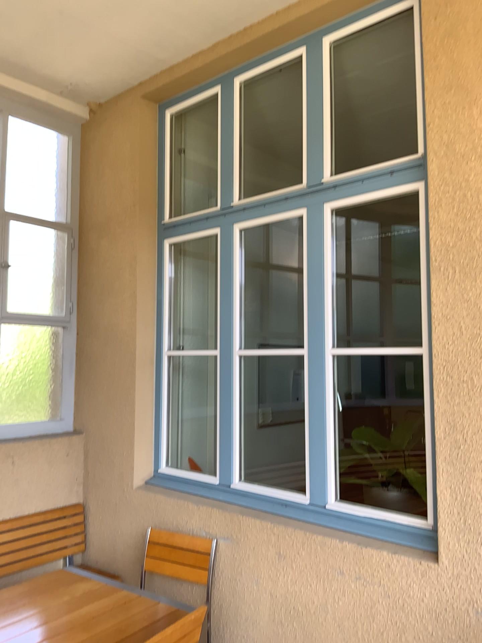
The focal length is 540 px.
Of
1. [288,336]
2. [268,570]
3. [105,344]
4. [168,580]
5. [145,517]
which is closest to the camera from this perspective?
[268,570]

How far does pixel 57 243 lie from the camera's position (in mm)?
4086

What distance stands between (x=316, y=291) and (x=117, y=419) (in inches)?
64.0

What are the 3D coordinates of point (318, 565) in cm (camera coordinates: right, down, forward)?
(36, 114, 244)

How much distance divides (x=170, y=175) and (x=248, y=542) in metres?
2.49

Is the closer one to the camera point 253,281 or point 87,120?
point 87,120

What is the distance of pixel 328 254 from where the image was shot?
8.92 feet

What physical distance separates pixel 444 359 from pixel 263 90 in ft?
7.60

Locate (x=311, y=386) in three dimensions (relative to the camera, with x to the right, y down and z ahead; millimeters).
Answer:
(358, 363, 2691)

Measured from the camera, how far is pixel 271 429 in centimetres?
461

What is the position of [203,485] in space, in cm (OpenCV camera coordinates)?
(-21, 98, 308)

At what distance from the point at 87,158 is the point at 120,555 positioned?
2.74 metres

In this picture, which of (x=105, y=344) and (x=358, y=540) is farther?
(x=105, y=344)

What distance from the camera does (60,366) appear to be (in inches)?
153

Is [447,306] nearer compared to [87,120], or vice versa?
[447,306]

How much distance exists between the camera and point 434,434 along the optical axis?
2.11 metres

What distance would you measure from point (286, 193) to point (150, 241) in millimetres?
1007

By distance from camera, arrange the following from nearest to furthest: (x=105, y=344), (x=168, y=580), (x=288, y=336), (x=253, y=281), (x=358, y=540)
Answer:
(x=358, y=540), (x=168, y=580), (x=105, y=344), (x=253, y=281), (x=288, y=336)

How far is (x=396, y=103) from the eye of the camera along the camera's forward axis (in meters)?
3.68

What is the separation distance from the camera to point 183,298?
3826 mm

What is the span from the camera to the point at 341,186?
266 centimetres

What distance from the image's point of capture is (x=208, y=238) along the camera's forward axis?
377 cm

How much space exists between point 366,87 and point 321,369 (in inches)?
78.3
